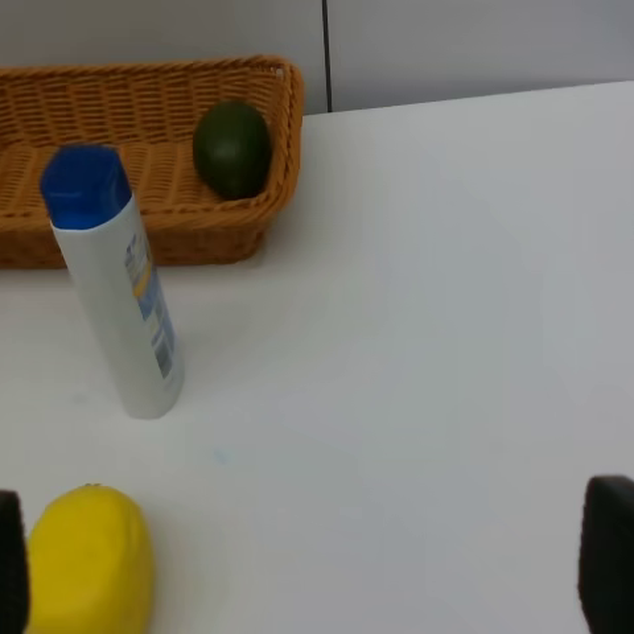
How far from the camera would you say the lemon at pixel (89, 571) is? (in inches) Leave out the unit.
13.9
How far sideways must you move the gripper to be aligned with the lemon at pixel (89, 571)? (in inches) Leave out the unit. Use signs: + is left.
+3.4
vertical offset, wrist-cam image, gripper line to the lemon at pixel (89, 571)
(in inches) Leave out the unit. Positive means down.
+6.4
